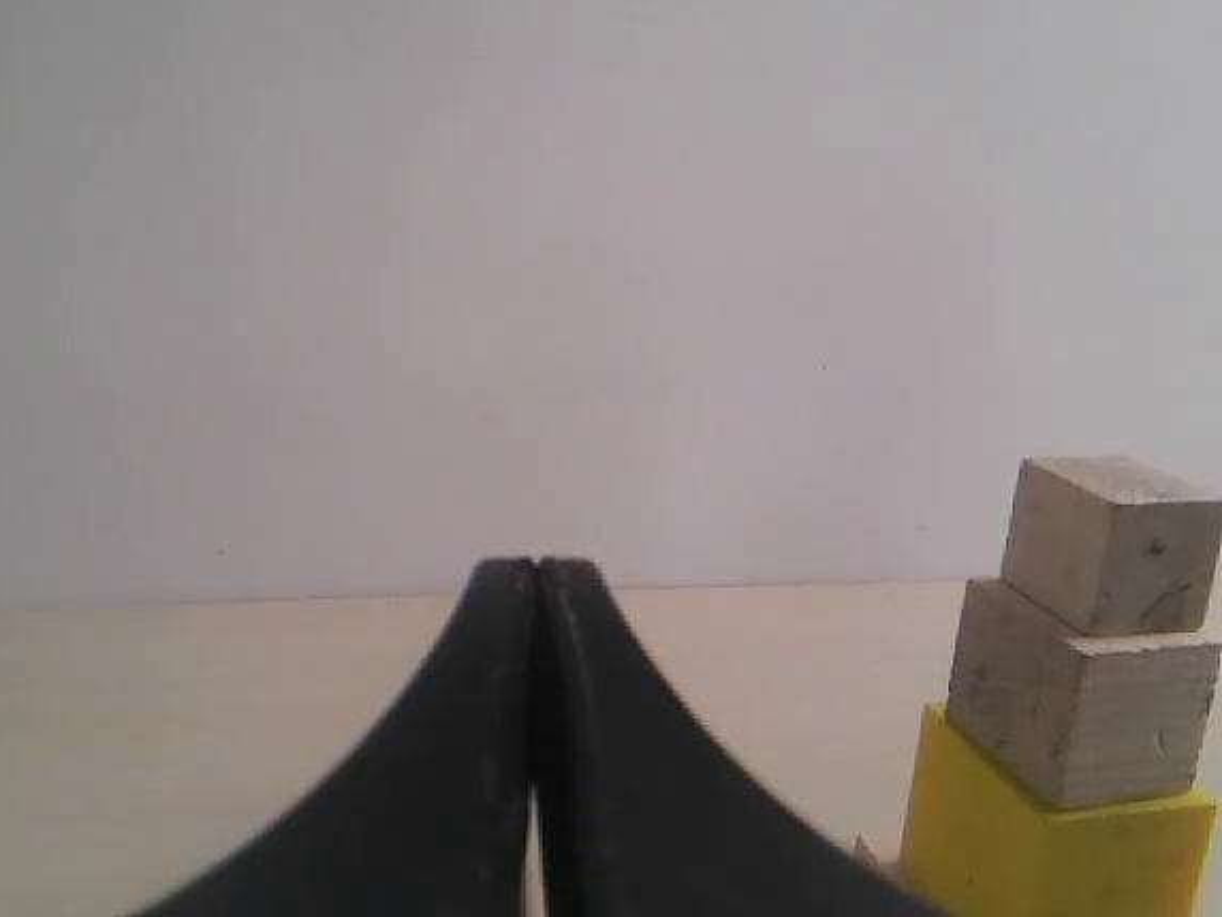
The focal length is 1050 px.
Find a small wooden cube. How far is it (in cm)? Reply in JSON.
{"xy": [1116, 537], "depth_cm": 29.3}
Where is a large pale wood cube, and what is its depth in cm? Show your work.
Location: (1097, 723)
Endpoints: (1049, 805), (1092, 638)
Apparent span = √((1092 - 1049)² + (805 - 638)²) = 172 px
Actual span ≈ 5.1 cm
Distance = focal length · actual span / apparent span = 1050 · 5.1 / 172 = 31.1 cm
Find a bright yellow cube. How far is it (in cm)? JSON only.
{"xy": [992, 851], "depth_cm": 31.8}
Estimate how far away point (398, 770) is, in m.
0.07
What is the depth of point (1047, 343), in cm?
78.2
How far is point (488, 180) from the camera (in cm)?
66.5
